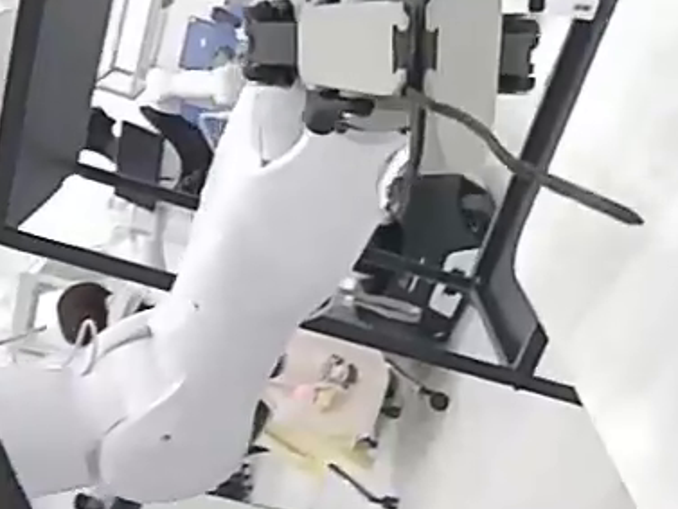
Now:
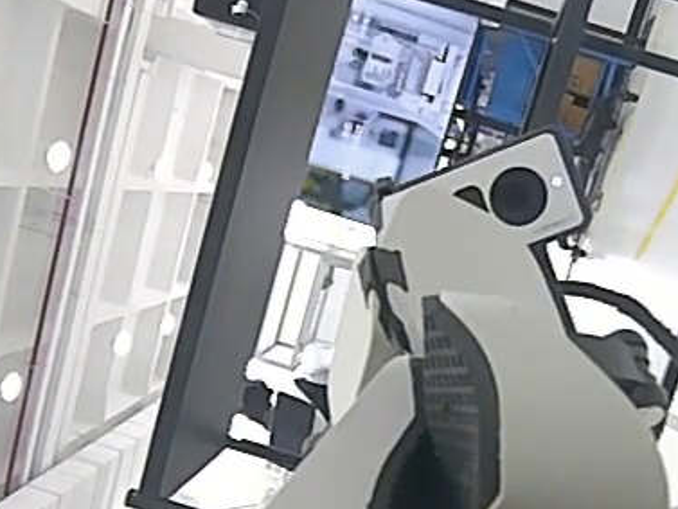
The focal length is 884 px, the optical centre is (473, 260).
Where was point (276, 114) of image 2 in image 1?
out of view
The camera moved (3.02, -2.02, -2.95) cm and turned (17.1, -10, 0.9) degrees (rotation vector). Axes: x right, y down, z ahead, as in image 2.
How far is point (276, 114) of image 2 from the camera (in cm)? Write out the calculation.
Match in image 1: out of view, so can't triangulate
Depth ≈ 94.1 cm
